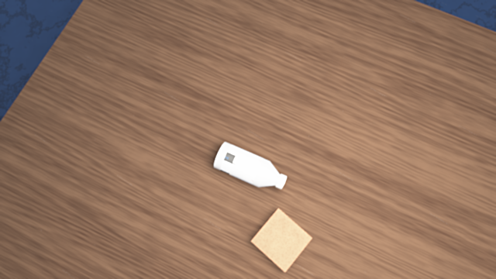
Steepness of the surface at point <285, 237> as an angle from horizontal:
0°
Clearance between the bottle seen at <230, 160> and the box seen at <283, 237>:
3.8 cm
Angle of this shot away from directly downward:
13°
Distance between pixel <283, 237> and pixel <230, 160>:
18.6 cm
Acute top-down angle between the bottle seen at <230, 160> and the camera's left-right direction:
24°
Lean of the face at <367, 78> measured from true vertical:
90°
